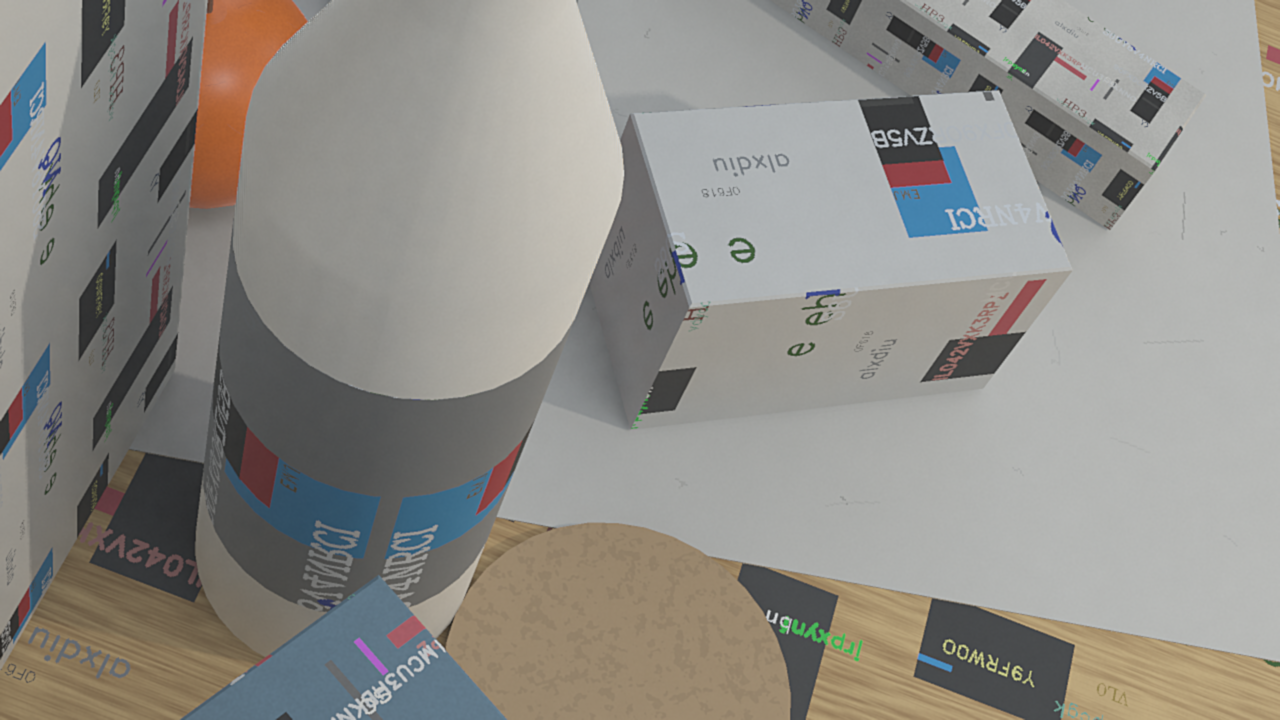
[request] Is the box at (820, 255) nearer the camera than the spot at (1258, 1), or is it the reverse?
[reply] I'd say the box at (820, 255).
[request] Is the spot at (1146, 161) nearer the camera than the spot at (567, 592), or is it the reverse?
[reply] I'd say the spot at (567, 592).
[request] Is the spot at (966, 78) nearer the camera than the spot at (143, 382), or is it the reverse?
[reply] I'd say the spot at (143, 382).
